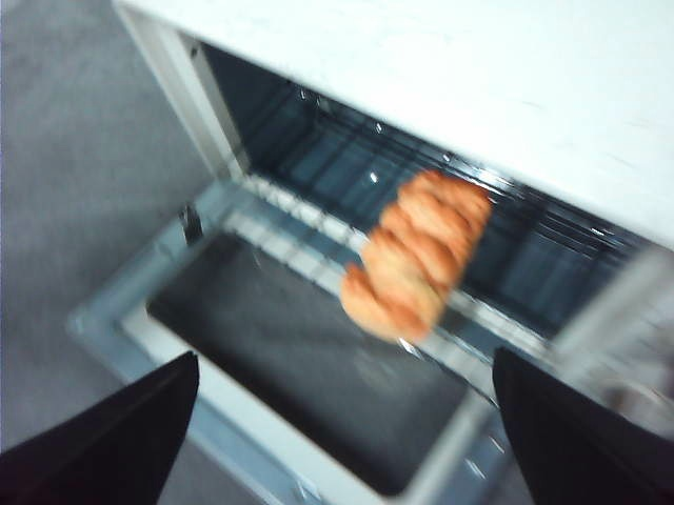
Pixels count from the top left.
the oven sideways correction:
1.7 centimetres left
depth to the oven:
33.0 centimetres
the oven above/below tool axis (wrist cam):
15.2 centimetres down
